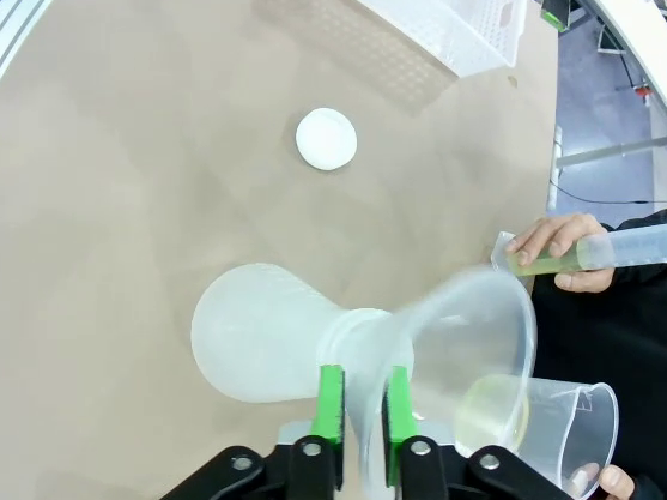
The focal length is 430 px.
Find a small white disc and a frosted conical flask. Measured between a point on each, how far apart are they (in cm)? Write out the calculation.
Small white disc: at (327, 138), depth ≈ 36.0 cm
Frosted conical flask: at (255, 347), depth ≈ 33.0 cm
Gap in the image plane ≈ 18.3 cm
Depth gap = 36.0 − 33.0 = 3.0 cm
Straight-line distance = √(gap in the image plane² + depth gap²) = √(18.3² + 3.0²) = 18.5 cm
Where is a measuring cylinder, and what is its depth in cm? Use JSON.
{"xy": [632, 248], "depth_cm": 31.7}
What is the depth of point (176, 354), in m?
0.30
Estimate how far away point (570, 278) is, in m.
0.39
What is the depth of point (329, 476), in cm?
9.1
